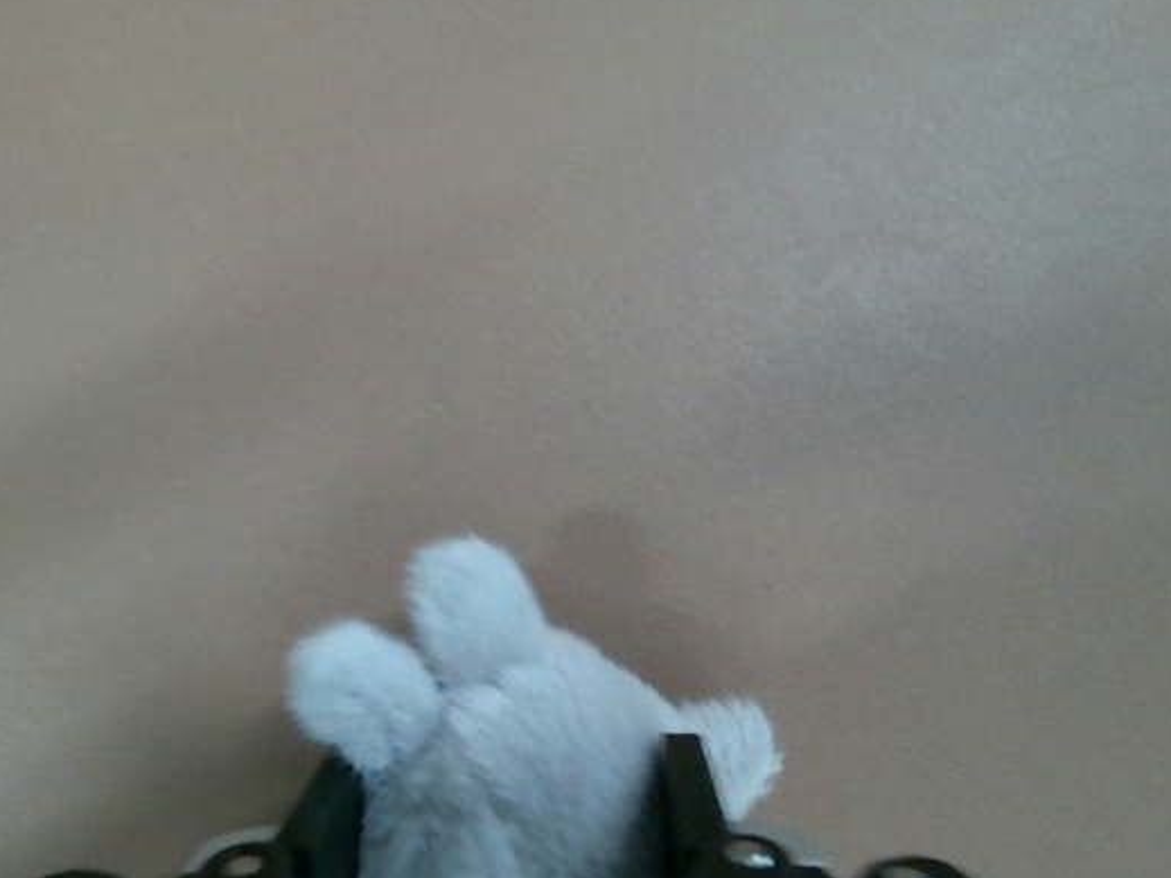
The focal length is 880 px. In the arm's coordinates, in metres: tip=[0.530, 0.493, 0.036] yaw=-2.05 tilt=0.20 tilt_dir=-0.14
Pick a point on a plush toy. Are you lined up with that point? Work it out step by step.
Plush toy: pixel (502, 741)
Going straight down, the gripper lands at: (516, 775)
Error right in the image: about -0.002 m
Error up in the image: about 0.008 m
Image right, in the arm's axes = (cos(yaw), sin(yaw)) = (cos(-2.05), sin(-2.05)) = (-0.461, -0.887)
Image up, in the arm's axes = (-sin(yaw), cos(yaw)) = (0.887, -0.461)
Move = error right * image right + error up * image up = -0.002 * (-0.461, -0.887) + 0.008 * (0.887, -0.461) = (0.008, -0.002) m
New position = tip + move = (0.530, 0.493) + (0.008, -0.002) = (0.538, 0.491) m
Distance to move = sqrt(0.008^2 + (-0.002)^2) = 0.008 m
Lined up (within 0.02 m)? 0.008 < 0.02, so yes
